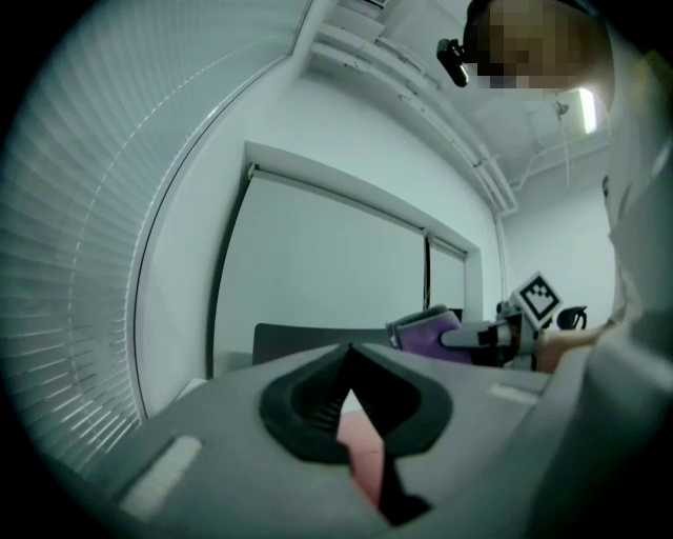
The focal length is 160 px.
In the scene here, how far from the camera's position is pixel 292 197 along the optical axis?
2.901 feet

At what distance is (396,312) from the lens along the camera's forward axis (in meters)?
1.093

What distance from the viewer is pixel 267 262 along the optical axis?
77.5cm

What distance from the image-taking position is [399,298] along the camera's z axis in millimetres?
1120

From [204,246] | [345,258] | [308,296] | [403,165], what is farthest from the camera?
[403,165]

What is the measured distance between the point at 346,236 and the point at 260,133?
0.801 meters

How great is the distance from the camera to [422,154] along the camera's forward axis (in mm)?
1320

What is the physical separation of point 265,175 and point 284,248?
48.4 centimetres

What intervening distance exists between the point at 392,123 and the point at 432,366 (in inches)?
75.47

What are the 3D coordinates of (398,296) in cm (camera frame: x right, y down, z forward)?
(41.1, 21.3, 111.9)

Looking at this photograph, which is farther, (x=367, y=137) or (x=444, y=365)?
(x=367, y=137)

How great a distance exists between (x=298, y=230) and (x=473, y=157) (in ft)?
7.892

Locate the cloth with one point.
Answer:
(431, 336)

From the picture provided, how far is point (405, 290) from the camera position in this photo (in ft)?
3.807

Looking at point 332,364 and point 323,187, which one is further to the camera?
point 323,187

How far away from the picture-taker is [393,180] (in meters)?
1.030

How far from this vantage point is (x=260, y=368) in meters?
0.070

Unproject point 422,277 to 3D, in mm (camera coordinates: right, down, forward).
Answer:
(685, 86, 1270)
